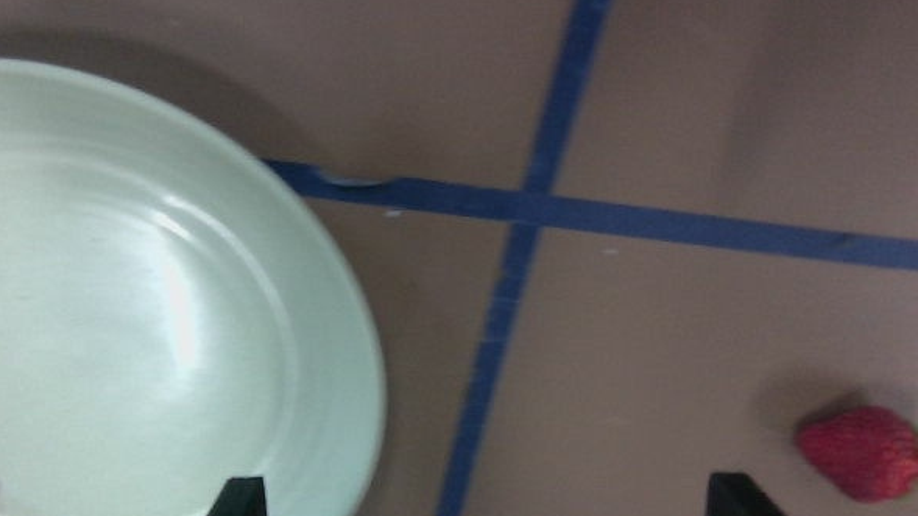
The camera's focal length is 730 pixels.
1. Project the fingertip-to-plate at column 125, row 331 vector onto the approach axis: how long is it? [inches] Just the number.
2.4
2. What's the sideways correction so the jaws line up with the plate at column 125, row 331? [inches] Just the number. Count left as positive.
4.1
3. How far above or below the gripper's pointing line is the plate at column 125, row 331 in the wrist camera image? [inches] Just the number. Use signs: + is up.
0.8
